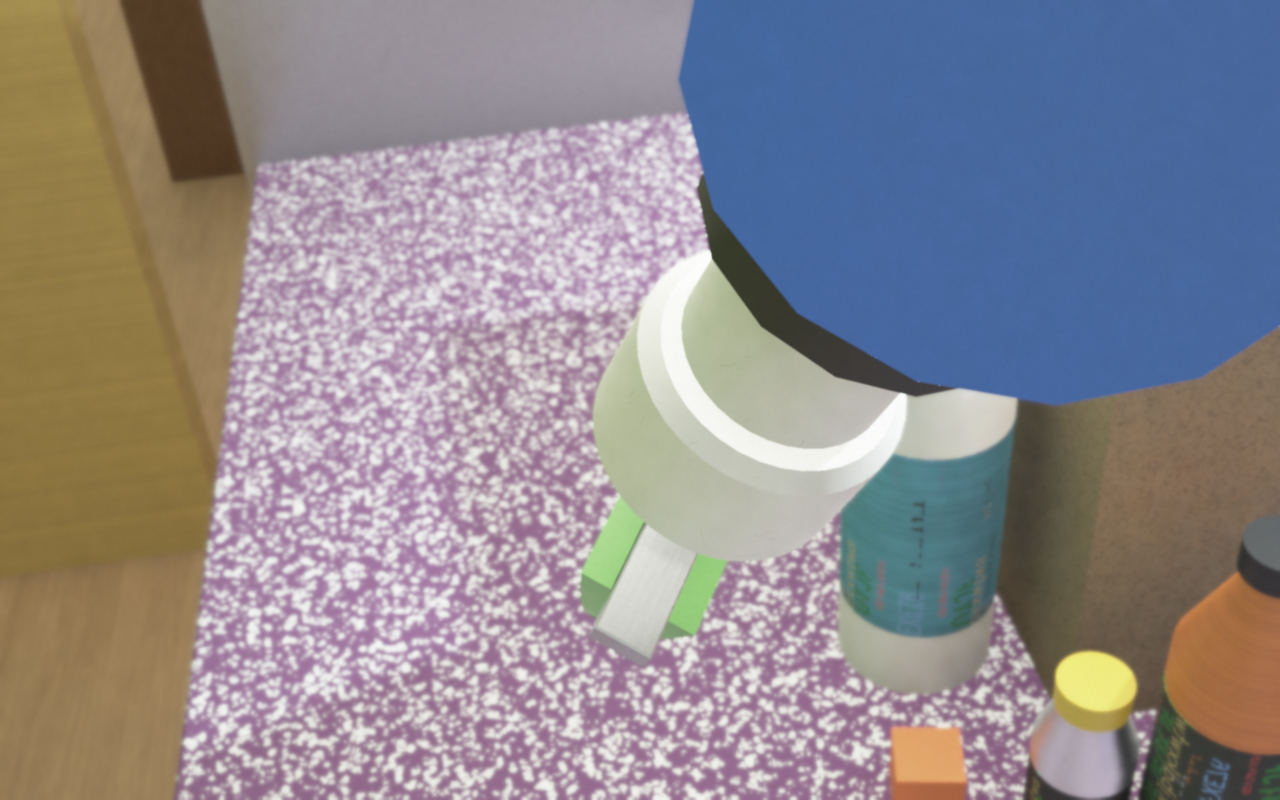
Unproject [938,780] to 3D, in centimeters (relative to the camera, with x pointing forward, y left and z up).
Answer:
(66.0, -13.0, -16.6)

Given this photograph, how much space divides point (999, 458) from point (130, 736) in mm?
1429

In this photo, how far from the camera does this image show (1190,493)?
2.087 ft

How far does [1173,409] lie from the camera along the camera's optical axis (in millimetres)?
606

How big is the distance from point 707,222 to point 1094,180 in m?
0.091

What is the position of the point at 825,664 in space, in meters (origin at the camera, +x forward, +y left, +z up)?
(0.757, -0.093, -0.133)

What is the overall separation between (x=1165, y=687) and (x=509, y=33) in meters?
0.775

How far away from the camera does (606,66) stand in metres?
1.205

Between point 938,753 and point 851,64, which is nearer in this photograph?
point 851,64

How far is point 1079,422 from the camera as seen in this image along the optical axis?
0.639 metres

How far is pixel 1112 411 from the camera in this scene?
0.602 m

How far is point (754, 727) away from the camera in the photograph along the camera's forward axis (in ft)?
2.389

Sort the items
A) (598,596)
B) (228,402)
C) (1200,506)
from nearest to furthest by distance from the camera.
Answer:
(598,596), (1200,506), (228,402)

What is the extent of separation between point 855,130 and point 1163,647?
1.810 feet

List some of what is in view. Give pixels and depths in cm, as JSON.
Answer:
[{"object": "cube", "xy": [926, 764], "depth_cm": 66.7}]

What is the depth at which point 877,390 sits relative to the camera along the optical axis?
29.6 centimetres

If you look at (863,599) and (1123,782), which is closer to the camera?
(1123,782)

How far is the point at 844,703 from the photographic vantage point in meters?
0.736
